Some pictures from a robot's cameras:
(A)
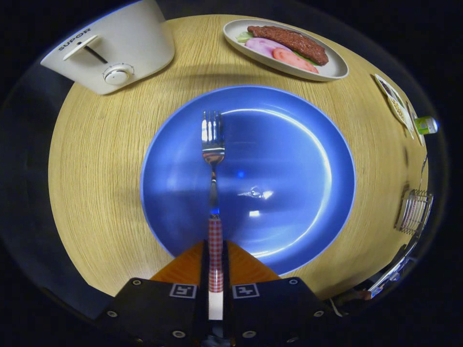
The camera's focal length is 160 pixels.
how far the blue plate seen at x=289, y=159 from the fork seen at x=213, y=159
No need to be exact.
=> 3 inches
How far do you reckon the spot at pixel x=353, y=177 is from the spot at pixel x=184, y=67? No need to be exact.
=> 10 inches
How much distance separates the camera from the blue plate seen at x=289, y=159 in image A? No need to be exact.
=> 6 inches
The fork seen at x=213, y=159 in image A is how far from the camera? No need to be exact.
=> 5 inches
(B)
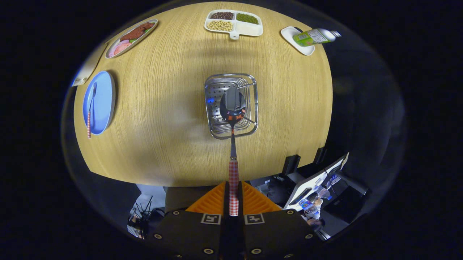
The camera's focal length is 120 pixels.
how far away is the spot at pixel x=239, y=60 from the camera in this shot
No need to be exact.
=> 9 inches
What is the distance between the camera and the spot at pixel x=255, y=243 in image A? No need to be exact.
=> 6 inches
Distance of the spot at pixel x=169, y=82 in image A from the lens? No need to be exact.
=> 6 inches
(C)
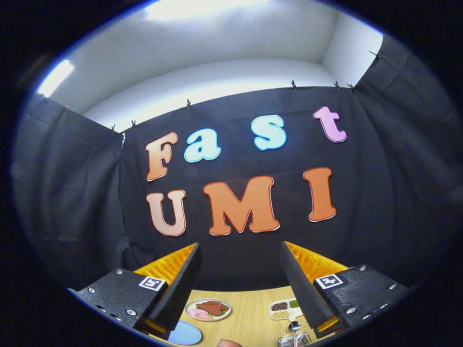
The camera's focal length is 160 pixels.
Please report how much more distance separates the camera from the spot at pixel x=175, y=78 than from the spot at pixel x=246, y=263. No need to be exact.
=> 41 inches
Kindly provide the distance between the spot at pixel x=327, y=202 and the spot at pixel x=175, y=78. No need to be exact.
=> 92 inches
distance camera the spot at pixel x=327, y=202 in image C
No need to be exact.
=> 26 inches
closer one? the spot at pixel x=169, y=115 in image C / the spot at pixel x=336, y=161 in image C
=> the spot at pixel x=336, y=161 in image C
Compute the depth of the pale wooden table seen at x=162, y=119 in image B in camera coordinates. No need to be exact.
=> 9 inches
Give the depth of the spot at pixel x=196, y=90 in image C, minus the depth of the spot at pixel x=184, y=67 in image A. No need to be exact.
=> 54 inches
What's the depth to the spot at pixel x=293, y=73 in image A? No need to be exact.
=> 6 inches
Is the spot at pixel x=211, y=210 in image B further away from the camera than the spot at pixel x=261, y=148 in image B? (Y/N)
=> N
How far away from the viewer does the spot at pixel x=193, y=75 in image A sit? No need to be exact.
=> 6 inches
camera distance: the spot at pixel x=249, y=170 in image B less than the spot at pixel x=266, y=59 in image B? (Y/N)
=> N
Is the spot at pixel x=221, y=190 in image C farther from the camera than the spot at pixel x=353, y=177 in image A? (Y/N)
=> Y
